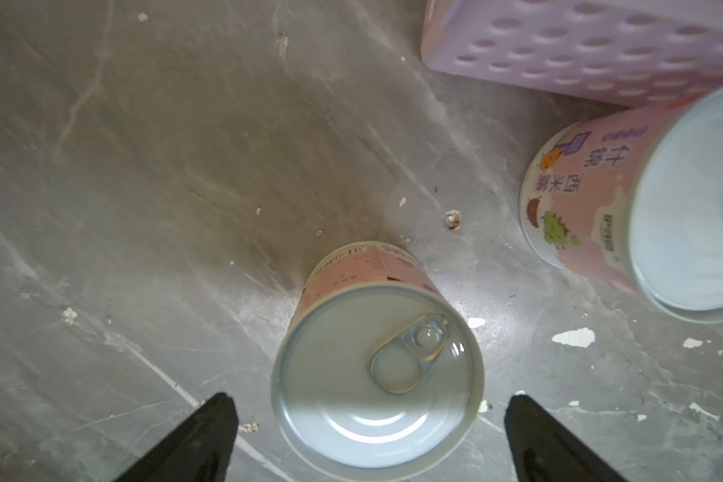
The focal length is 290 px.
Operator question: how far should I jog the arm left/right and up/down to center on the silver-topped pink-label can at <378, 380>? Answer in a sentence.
To point right at the silver-topped pink-label can at <378, 380>, I need to shift 0.4cm right and 0.2cm up.
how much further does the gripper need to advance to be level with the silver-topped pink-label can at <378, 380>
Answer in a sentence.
Ignoring sideways offset, the silver-topped pink-label can at <378, 380> is ahead of the fingertips along the gripper's axis by 1.0cm.
